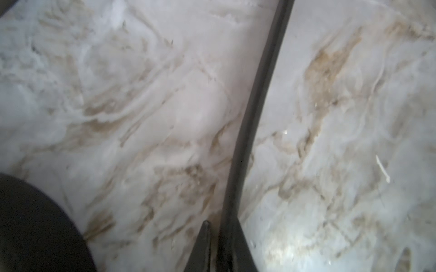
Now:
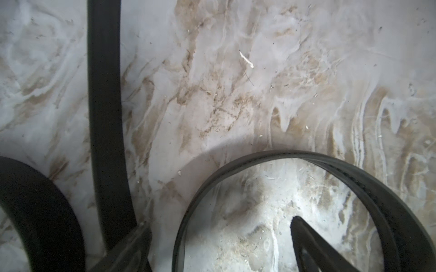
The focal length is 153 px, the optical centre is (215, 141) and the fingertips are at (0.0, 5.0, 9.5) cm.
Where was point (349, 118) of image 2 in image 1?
out of view
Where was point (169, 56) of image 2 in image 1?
[282, 130]
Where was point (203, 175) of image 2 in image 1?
out of view
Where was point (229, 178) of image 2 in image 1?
out of view
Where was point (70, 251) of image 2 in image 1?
out of view
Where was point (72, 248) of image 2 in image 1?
out of view
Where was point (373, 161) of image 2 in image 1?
out of view
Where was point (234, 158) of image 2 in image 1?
out of view
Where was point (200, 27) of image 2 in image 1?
[332, 106]
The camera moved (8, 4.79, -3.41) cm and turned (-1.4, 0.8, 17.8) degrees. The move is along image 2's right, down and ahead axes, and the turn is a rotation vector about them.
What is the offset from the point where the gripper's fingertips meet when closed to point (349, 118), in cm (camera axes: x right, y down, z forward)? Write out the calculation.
In image 1: out of view, so can't triangulate
Depth by eye ≈ 13.1 cm
Right of the camera = (x − centre x) × depth / focal length = (349 − 215) × 13.1 / 153 = 11.5 cm
Down from the camera = (y − centre y) × depth / focal length = (118 − 141) × 13.1 / 153 = -2.0 cm
From the fingertips = (right, down, depth) − fingertips = (11.5, -2.0, 13.1) − (0.0, 5.0, 9.5) = (11.5, -7.0, 3.6) cm
Between the fingers? no
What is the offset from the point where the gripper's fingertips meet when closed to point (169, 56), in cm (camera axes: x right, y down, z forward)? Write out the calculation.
In image 1: (282, 130)
Lens distortion: small
With the camera's turn undone = (282, 130) rotated by (1.4, -0.8, -17.8) degrees = (273, 107)
Shift in x = 273 − 169 = 104 px
Pixels from centre = 273 − 215 = 58 px
Depth = (focal length × move right − pixels from centre × move ahead) / shift = (153 × 8 − 58 × (-3.41)) / 104 = (1224 − (-197.78)) / 104 = 1421.78 / 104 = 13.7 cm
Right of the camera ≈ -4.1 cm
Down from the camera ≈ -7.1 cm
From the fingertips = (right, down, depth) − fingertips = (-4.1, -7.1, 13.7) − (0.0, 5.0, 9.5) = (-4.1, -12.1, 4.2) cm
Between the fingers? no
